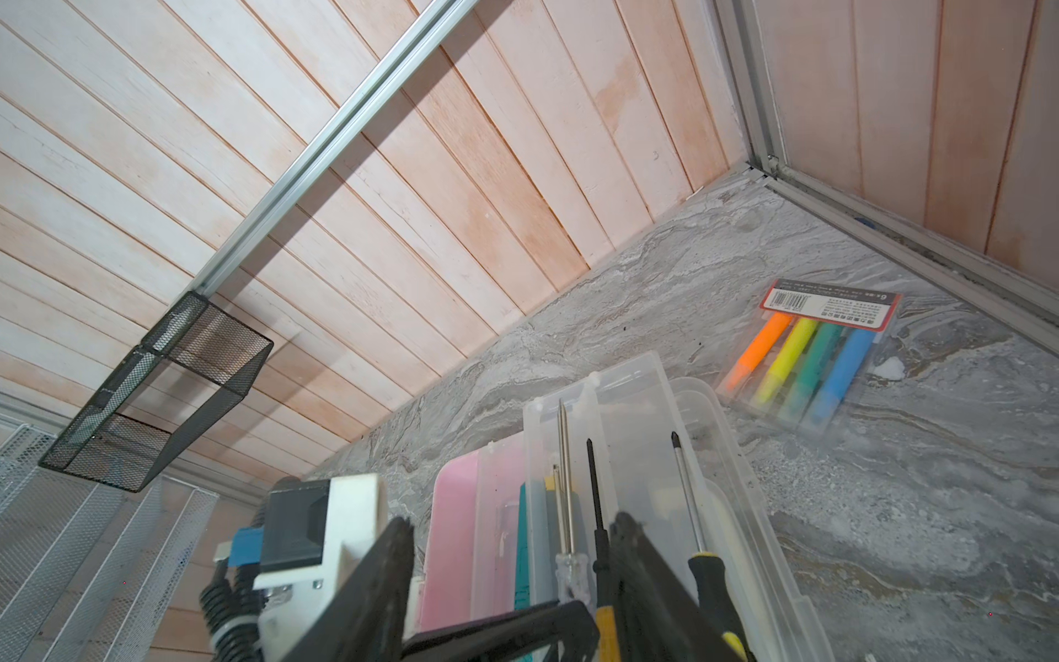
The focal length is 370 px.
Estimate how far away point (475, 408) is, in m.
0.594
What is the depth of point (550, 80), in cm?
47.3
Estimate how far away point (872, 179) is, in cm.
40.6
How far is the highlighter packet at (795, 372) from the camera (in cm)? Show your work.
Physical size ≈ 13.4 cm
Edge pixels: (774, 422), (833, 284)
Apparent size = sqrt((833 - 774)^2 + (422 - 284)^2) = 150 px
Distance = focal length * physical size / apparent size = 370 * 13.4 / 150 = 33.1 cm
